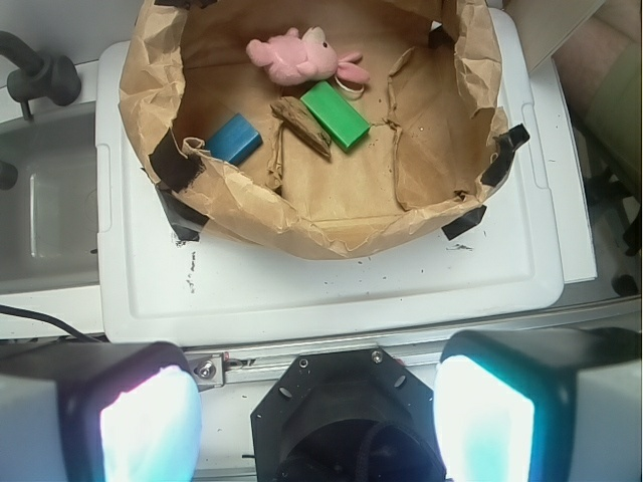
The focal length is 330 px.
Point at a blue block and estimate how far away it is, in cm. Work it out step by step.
Location: (235, 141)
Opposite edges: (221, 129), (247, 157)
Size in the image = sqrt((247 - 221)^2 + (157 - 129)^2) = 38 px
Actual size: about 3.5 cm
Depth = focal length * actual size / size in the image = 330 * 3.5 / 38 = 30.4 cm
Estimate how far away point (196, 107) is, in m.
0.31
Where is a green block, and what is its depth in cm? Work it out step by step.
Location: (338, 117)
Opposite edges: (310, 91), (358, 139)
Size in the image = sqrt((358 - 310)^2 + (139 - 91)^2) = 68 px
Actual size: about 6.4 cm
Depth = focal length * actual size / size in the image = 330 * 6.4 / 68 = 31.1 cm
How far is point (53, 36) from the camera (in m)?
0.29
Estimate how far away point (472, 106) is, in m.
0.21
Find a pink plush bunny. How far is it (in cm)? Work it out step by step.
Location: (293, 60)
Opposite edges: (307, 31), (308, 79)
Size in the image = sqrt((308 - 307)^2 + (79 - 31)^2) = 48 px
Actual size: about 4.2 cm
Depth = focal length * actual size / size in the image = 330 * 4.2 / 48 = 28.9 cm
